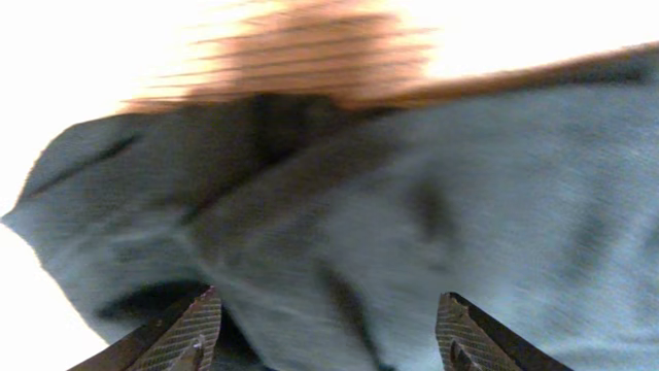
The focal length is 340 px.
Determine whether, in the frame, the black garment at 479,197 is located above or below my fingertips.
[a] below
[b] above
[b]
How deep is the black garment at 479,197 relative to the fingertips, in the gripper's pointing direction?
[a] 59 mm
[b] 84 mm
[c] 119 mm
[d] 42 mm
[d]
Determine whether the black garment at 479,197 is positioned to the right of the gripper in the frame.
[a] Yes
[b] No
[a]
